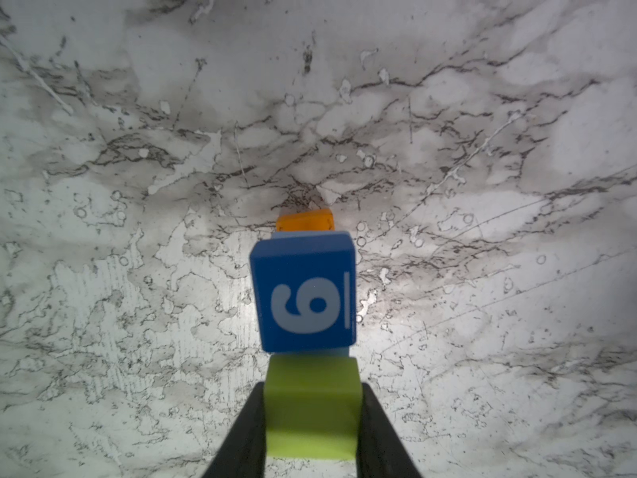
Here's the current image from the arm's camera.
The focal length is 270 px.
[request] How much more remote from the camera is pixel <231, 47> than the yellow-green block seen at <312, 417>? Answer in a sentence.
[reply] The additional distance from the camera to pixel <231, 47>, beyond the yellow-green block seen at <312, 417>, is 3.9 centimeters.
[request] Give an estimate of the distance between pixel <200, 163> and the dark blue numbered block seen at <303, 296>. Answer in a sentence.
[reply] The 3D distance between pixel <200, 163> and the dark blue numbered block seen at <303, 296> comes to 9.6 centimeters.
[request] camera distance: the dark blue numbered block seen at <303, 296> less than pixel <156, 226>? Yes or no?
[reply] Yes.
